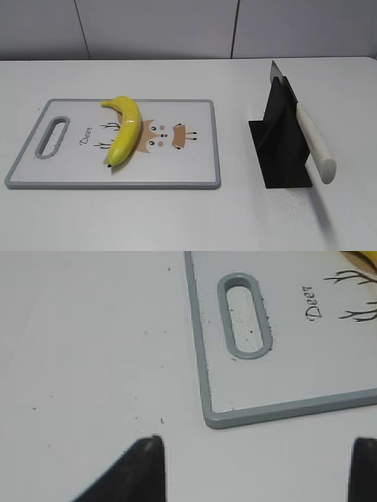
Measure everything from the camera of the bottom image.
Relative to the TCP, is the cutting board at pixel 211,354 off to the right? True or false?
false
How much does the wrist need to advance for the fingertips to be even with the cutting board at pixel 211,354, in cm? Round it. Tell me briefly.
Approximately 33 centimeters.
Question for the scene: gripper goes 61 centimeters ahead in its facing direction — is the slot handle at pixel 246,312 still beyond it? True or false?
false
